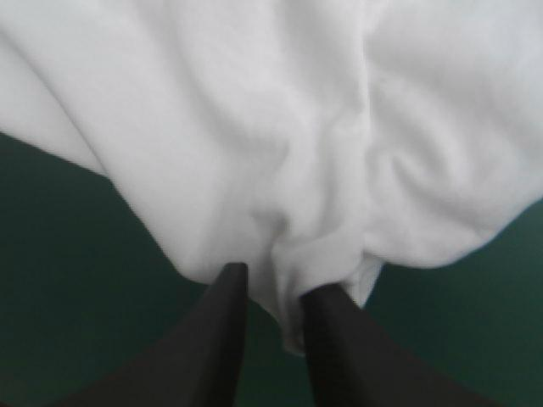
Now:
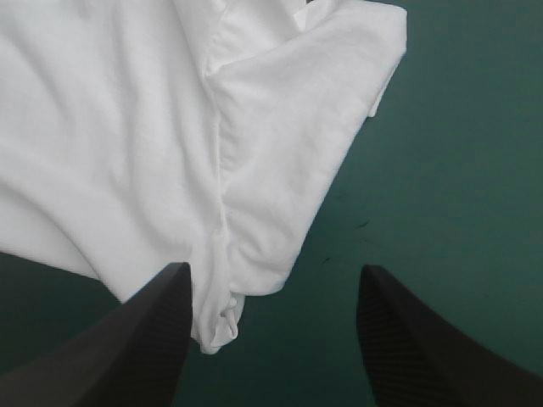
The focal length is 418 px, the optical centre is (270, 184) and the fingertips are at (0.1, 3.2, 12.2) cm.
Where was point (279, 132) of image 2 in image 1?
out of view
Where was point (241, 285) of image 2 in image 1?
[388, 241]
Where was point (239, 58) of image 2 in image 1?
out of view
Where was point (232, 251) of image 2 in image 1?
[380, 165]
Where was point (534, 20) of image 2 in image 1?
out of view
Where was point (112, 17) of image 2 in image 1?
out of view
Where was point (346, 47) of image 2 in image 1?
out of view
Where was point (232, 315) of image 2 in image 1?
[355, 296]
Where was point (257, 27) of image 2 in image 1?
out of view
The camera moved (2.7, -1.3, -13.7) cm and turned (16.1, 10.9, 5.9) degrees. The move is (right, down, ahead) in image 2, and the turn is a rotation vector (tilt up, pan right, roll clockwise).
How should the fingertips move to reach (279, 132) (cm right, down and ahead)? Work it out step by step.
Match in image 1: out of view, so can't triangulate
Depth by eye ≈ 25.1 cm
Right of the camera = (x - centre x) * depth / focal length = (279 - 270) * 25.1 / 418 = 0.5 cm
Down from the camera = (y - centre y) * depth / focal length = (132 - 184) * 25.1 / 418 = -3.1 cm
Offset = (right, down, depth) - fingertips = (0.5, -3.1, 25.1) - (0.1, 3.2, 12.2) = (0.4, -6.3, 12.9) cm
If I closed now, would that point be between the fingertips? no
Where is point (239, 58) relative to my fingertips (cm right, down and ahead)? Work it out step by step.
Match in image 1: out of view, so can't triangulate
Depth by eye ≈ 25.0 cm
Right of the camera = (x - centre x) * depth / focal length = (239 - 270) * 25.0 / 418 = -1.9 cm
Down from the camera = (y - centre y) * depth / focal length = (58 - 184) * 25.0 / 418 = -7.5 cm
Offset = (right, down, depth) - fingertips = (-1.9, -7.5, 25.0) - (0.1, 3.2, 12.2) = (-2.0, -10.7, 12.8) cm
If I closed now, would that point be between the fingertips? no
